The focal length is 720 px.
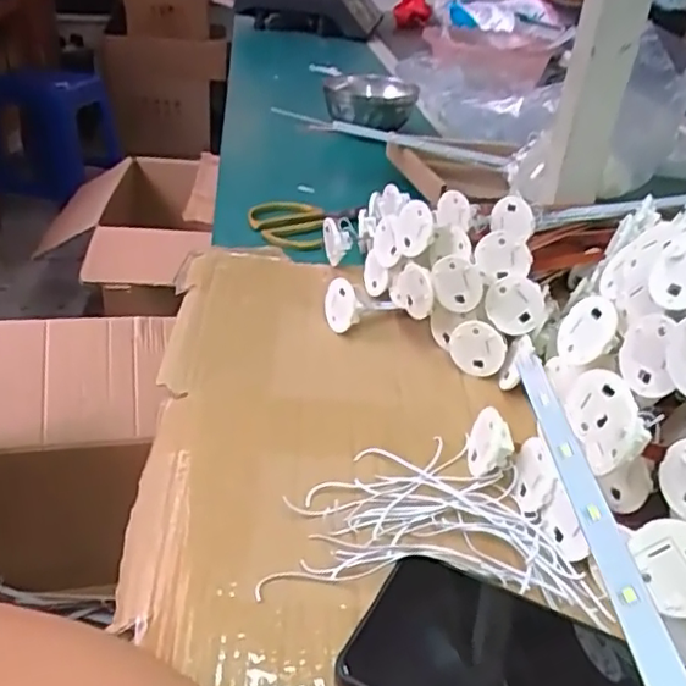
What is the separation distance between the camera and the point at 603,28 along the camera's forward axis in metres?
0.569

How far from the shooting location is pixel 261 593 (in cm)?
33.5

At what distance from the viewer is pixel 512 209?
54.0 centimetres

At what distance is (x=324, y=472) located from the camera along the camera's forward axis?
39.9 centimetres

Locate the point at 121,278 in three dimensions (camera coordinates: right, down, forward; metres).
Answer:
(-0.538, -0.156, 1.738)

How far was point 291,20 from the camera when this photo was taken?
1.725m

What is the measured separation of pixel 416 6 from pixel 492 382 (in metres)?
2.013

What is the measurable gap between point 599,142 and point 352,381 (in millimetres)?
325

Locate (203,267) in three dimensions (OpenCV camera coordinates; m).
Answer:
(-0.110, -0.059, 0.564)

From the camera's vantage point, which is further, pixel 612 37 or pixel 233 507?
pixel 612 37

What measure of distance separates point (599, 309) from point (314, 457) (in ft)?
0.579

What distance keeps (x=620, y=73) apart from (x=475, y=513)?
1.349 ft

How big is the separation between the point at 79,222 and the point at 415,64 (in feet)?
3.656

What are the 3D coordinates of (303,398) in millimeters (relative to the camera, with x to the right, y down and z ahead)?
(-26, 36, 469)

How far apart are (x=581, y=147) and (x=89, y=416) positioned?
0.802 metres

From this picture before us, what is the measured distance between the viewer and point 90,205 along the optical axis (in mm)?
2036

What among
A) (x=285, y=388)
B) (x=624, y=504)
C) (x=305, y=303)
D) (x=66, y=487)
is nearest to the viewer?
(x=624, y=504)

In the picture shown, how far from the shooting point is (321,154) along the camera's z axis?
3.228 feet

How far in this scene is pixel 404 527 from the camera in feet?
1.196

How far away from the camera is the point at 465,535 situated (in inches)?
14.36

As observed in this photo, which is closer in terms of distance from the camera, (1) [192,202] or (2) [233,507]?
(2) [233,507]

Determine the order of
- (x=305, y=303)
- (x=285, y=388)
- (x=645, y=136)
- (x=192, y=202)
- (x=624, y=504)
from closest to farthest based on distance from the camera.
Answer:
(x=624, y=504) < (x=285, y=388) < (x=305, y=303) < (x=645, y=136) < (x=192, y=202)

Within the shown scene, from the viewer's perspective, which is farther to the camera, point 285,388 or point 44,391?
point 44,391
